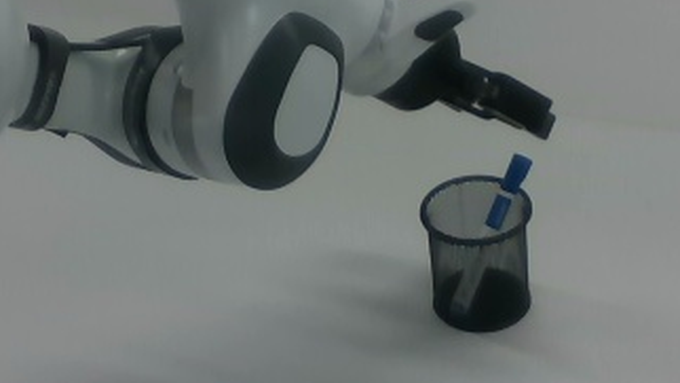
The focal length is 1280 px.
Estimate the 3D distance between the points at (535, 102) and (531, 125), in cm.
2.2
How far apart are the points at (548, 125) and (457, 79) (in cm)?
10.4
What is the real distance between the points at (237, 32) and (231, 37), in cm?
0.5
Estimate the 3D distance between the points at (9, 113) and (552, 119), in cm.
47.2
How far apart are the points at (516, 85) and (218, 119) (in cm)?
25.0
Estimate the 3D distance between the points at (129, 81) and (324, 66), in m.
0.13
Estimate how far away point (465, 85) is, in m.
0.93
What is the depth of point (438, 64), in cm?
90.1
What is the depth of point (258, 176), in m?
0.79
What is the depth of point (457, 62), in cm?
91.6
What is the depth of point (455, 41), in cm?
91.8
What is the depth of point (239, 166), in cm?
78.3
